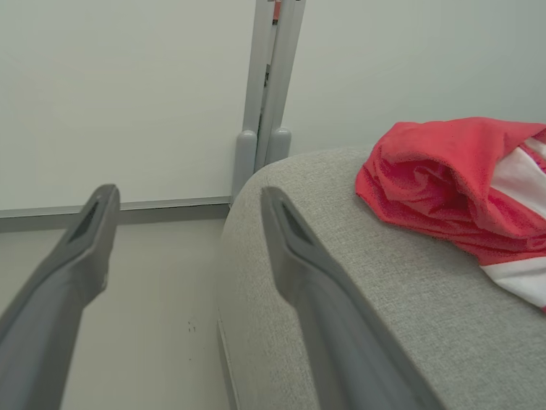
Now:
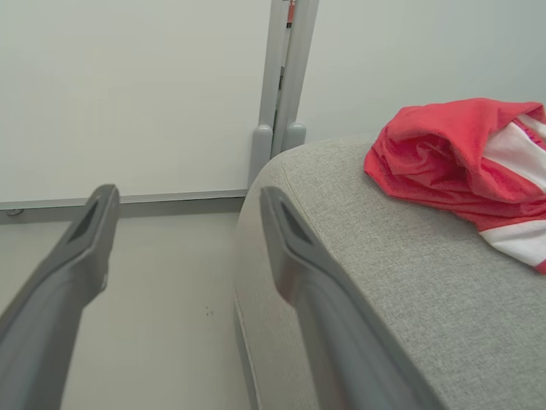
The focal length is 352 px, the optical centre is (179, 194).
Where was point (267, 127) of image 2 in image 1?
[251, 133]
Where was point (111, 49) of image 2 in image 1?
[85, 50]
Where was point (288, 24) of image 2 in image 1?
[274, 21]
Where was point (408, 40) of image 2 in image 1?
[396, 43]
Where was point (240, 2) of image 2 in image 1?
[223, 2]
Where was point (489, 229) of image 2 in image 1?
[493, 264]
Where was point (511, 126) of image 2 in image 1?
[518, 152]
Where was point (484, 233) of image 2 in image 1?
[486, 268]
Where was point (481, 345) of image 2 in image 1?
[488, 403]
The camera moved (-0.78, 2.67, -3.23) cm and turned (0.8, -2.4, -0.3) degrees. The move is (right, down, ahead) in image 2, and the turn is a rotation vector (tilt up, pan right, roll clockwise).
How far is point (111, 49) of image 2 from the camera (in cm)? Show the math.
Same point in image 1: (85, 50)
Lens distortion: small
With the camera's turn undone = (85, 50) rotated by (-0.8, 2.4, 0.3) degrees = (102, 57)
Disparity in x = 102 − 111 = -9 px, too small to triangulate
Estimated depth ≈ 62.0 cm
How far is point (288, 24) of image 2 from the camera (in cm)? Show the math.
Same point in image 1: (274, 21)
Lens distortion: small
With the camera's turn undone = (274, 21) rotated by (-0.8, 2.4, 0.3) degrees = (290, 26)
Disparity in x = 290 − 288 = 2 px, too small to triangulate
Estimated depth ≈ 61.6 cm
